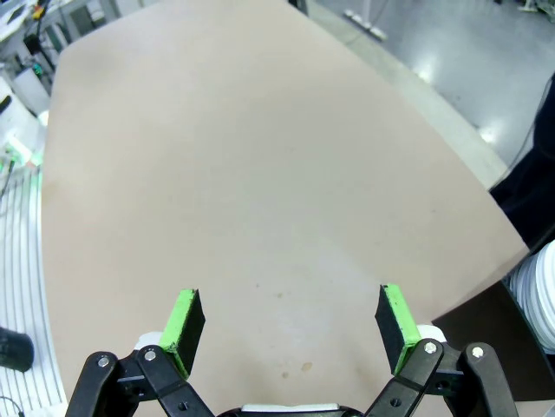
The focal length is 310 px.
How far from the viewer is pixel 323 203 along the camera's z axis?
0.38 meters

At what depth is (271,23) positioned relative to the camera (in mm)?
599

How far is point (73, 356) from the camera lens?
0.996ft

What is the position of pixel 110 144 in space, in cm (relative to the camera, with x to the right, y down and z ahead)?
(-27.2, -11.5, 46.1)

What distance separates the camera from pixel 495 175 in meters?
1.43

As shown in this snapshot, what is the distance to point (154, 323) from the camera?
32.1 cm

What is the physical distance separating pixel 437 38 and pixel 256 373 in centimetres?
278.9

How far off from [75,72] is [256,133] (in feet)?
1.76

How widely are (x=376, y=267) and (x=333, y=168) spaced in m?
0.14

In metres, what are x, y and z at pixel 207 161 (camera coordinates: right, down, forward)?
(-0.095, -0.074, 0.423)

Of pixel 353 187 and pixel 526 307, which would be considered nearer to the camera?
pixel 526 307

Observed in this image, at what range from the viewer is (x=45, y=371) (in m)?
0.41

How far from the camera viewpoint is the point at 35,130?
656mm

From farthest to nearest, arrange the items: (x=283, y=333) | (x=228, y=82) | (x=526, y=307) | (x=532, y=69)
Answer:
1. (x=532, y=69)
2. (x=228, y=82)
3. (x=283, y=333)
4. (x=526, y=307)

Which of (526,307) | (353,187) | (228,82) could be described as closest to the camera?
(526,307)

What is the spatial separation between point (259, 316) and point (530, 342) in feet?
0.83

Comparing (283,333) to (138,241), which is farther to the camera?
(138,241)

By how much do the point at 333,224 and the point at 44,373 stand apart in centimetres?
55.8

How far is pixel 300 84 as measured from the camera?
1.595ft

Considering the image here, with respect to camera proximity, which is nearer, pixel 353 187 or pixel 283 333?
pixel 283 333

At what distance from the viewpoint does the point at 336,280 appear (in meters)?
0.33

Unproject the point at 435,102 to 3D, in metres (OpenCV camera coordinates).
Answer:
(0.986, -0.697, 1.717)

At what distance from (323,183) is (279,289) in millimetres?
143
